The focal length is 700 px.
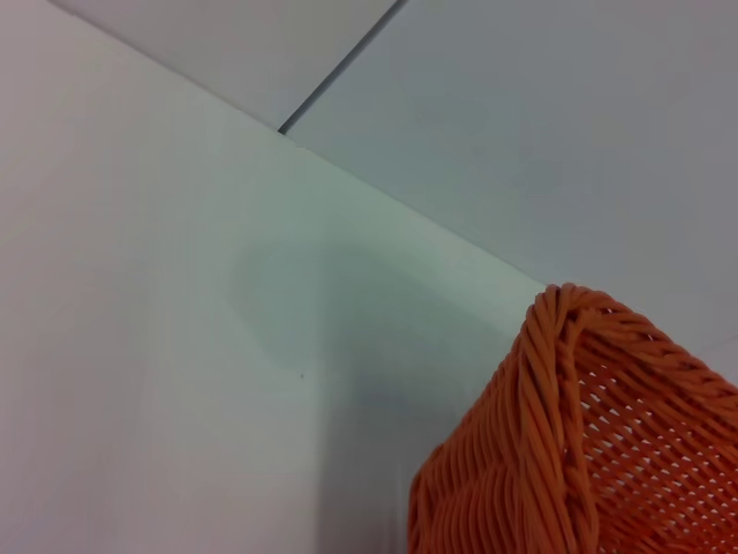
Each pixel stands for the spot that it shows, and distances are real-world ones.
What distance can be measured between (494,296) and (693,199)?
127 millimetres

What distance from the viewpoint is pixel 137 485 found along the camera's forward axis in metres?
0.214

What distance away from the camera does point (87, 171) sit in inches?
10.46

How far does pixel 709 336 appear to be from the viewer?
536 mm

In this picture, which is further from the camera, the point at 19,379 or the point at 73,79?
the point at 73,79

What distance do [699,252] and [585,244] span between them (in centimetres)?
7.3

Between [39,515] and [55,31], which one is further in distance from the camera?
[55,31]

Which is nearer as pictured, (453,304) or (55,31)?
(55,31)

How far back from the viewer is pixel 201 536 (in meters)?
0.219

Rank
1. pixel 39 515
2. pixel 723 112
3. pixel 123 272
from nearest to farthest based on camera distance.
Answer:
pixel 39 515
pixel 123 272
pixel 723 112

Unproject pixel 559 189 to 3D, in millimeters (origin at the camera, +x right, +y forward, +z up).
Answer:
(115, 409, 52)

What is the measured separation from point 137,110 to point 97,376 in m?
0.130

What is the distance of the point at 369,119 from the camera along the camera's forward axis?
14.30 inches

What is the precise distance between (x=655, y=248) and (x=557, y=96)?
0.494ft

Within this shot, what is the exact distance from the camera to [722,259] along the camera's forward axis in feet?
1.503

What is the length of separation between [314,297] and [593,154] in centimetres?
18.0

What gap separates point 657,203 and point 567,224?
51mm

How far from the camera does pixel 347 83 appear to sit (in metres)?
0.342

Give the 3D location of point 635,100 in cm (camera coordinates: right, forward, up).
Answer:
(13.7, 35.4, 9.0)

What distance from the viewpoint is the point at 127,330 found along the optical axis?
0.789 feet

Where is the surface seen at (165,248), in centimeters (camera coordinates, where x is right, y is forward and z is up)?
(-7.5, 27.1, 1.2)

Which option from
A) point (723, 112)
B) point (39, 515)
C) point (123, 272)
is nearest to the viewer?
point (39, 515)

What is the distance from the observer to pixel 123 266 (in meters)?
0.254
